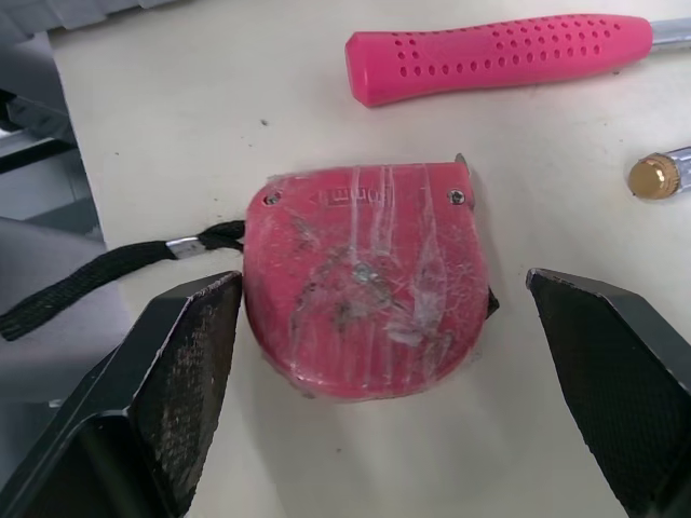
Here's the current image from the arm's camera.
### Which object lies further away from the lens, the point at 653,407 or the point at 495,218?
The point at 495,218

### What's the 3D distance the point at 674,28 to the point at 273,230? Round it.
6 inches

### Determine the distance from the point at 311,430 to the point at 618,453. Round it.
2 inches

